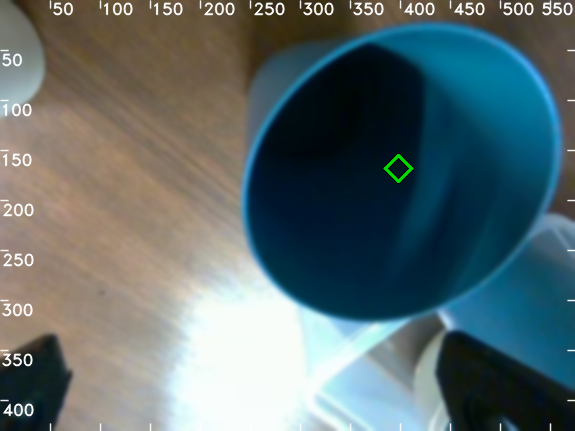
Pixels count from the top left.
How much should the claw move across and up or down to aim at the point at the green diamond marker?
70 millimeters right, 10 millimeters up
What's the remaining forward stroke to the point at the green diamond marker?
110 millimeters
